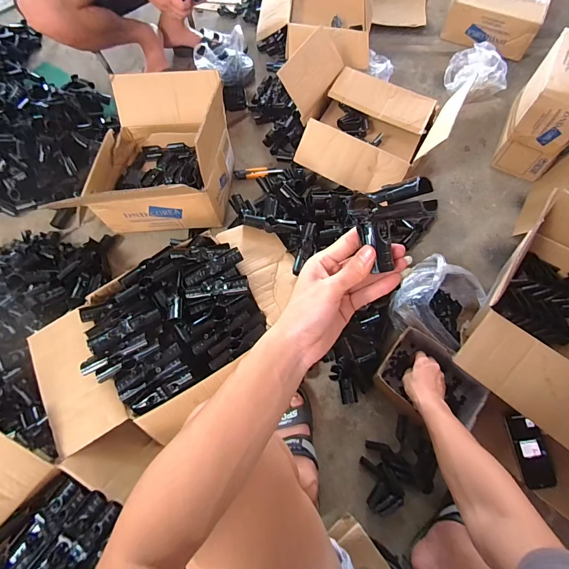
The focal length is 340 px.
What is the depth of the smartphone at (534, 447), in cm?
71.3
